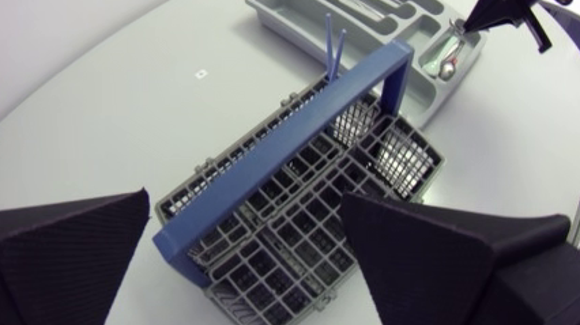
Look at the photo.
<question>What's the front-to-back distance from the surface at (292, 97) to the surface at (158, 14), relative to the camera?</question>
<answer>26.7 centimeters</answer>
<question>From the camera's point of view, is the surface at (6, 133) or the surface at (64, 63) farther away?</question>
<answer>the surface at (64, 63)</answer>
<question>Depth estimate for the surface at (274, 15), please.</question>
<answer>44.1 centimeters</answer>
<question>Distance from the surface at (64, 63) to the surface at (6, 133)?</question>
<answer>20.4 centimeters</answer>
